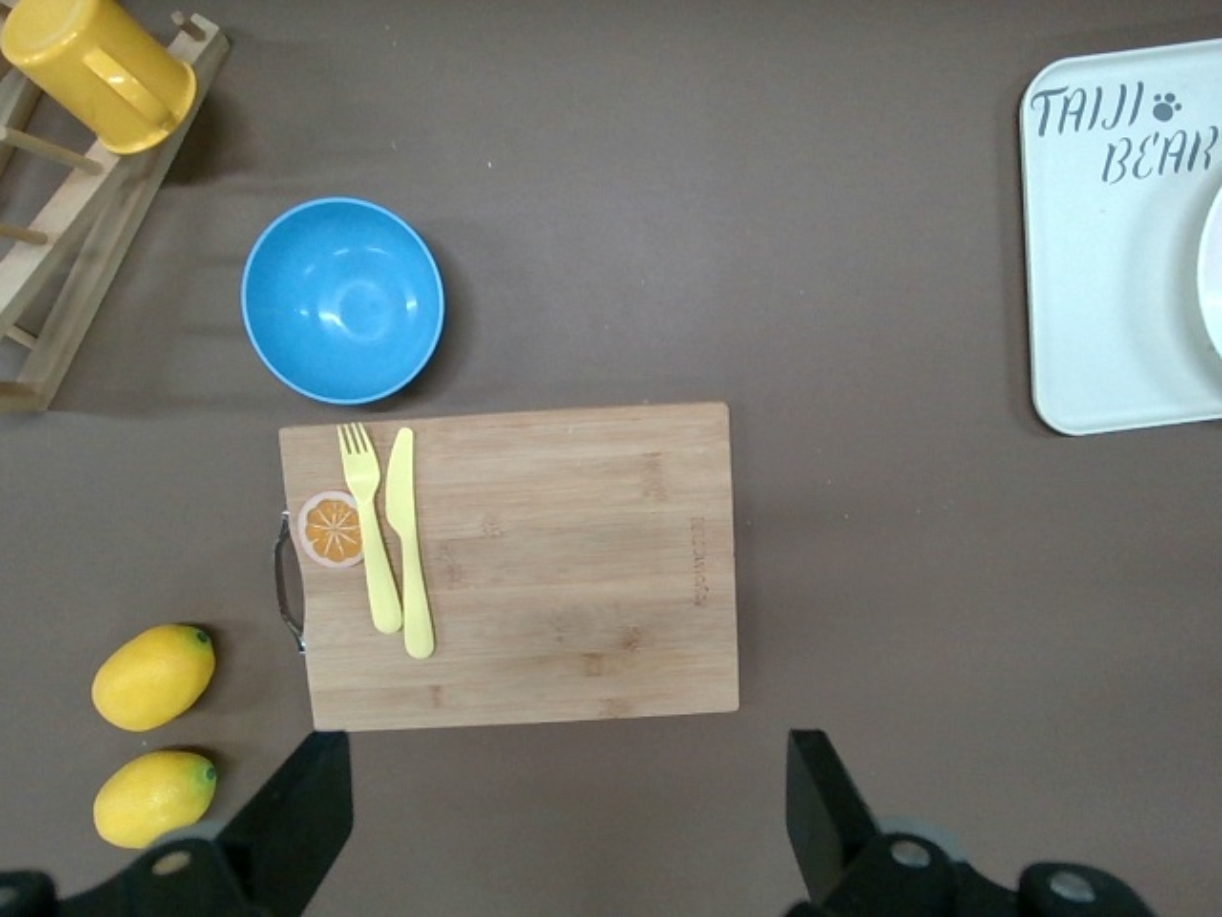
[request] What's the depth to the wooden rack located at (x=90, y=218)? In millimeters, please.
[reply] 475 millimeters
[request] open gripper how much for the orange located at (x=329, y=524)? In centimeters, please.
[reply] 4.5 centimeters
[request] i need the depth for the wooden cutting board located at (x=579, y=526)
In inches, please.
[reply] 21.6 inches
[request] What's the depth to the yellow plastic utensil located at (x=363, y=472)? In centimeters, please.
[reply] 53.8 centimeters
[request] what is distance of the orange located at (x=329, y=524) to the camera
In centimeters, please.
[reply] 54.4 centimeters
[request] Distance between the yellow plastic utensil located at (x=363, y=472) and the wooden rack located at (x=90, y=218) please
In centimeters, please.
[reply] 23.6 centimeters
